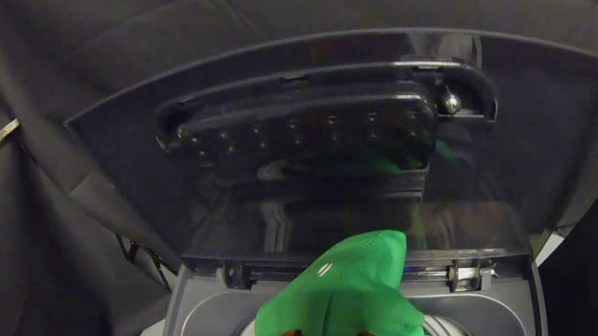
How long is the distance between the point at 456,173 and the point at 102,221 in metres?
0.936

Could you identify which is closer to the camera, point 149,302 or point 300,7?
point 300,7

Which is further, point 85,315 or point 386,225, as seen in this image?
point 85,315

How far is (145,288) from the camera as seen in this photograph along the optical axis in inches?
39.56

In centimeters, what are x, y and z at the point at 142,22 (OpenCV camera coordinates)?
(-26.8, -29.1, 40.9)

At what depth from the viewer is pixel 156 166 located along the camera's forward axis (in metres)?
0.214

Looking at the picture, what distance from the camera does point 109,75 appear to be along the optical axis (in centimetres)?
48.7

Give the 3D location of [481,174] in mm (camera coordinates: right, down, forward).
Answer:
(115, 1, 170)

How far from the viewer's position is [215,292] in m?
0.288

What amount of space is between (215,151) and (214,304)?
0.673 ft

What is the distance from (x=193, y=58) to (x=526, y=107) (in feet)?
1.570

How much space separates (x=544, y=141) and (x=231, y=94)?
18.9 centimetres

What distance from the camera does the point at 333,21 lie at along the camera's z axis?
1.317 feet

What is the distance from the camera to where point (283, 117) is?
0.163 m

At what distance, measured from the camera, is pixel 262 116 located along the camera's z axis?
0.165 m

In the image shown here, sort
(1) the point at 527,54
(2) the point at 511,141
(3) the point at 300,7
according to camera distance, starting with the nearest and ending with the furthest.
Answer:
(1) the point at 527,54 < (2) the point at 511,141 < (3) the point at 300,7

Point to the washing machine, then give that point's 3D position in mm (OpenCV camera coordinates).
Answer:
(192, 327), at (-120, 188, 270)

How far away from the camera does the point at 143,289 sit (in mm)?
997

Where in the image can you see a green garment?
(346, 308)
